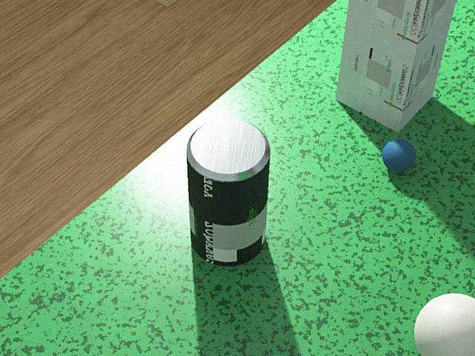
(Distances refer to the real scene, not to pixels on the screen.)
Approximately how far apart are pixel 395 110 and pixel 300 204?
0.136 meters

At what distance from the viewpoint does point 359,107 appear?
87.7 centimetres

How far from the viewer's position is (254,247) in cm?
74.8

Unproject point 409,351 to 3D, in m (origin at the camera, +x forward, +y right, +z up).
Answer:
(0.709, 0.138, -0.139)

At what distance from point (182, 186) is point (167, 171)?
0.023 m

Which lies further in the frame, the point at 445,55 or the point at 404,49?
the point at 445,55

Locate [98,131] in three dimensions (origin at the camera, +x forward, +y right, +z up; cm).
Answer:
(199.5, -31.4, 10.5)

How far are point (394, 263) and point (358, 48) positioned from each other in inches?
8.13

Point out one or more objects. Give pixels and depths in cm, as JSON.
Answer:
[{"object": "can", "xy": [228, 190], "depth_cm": 67.6}]

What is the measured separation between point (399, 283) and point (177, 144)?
0.252 meters

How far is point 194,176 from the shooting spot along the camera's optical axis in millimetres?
683

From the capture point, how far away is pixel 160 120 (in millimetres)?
2019

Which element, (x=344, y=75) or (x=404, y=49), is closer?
(x=404, y=49)

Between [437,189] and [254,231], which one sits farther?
[437,189]

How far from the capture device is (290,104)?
0.888 m

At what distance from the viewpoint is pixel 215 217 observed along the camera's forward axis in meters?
0.704

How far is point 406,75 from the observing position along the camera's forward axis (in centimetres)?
80.8

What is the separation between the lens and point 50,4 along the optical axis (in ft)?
7.498
